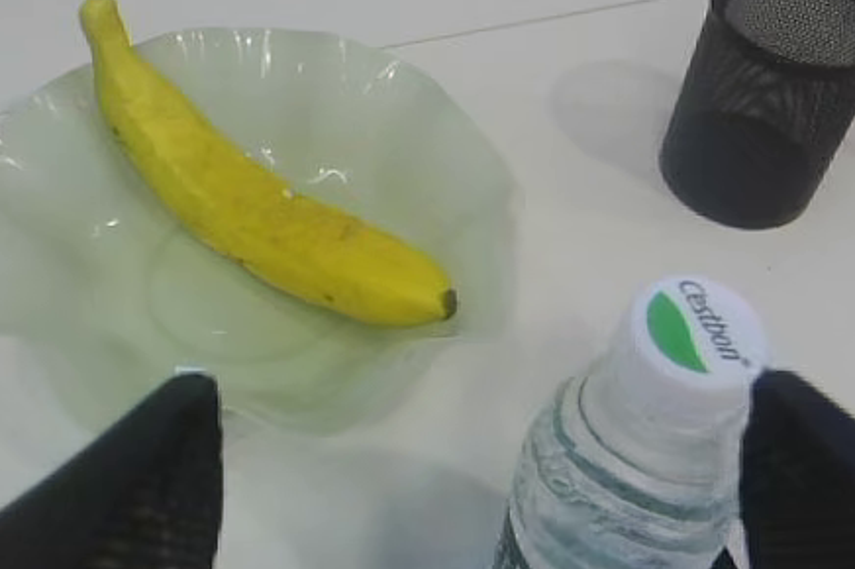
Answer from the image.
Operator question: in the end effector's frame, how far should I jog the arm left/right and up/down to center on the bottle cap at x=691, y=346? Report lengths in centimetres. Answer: right: 4.7 centimetres and down: 3.5 centimetres
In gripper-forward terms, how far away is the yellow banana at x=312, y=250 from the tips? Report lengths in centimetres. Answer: 25.6 centimetres
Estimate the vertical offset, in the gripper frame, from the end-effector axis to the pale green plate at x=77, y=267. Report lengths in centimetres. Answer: down: 10.6 centimetres
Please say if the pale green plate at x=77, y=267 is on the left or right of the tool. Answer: left
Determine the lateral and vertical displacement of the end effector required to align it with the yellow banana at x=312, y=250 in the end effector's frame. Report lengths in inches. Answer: left: 2.6 inches and down: 3.6 inches
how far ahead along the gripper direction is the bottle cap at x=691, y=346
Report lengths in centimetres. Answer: 8.3 centimetres
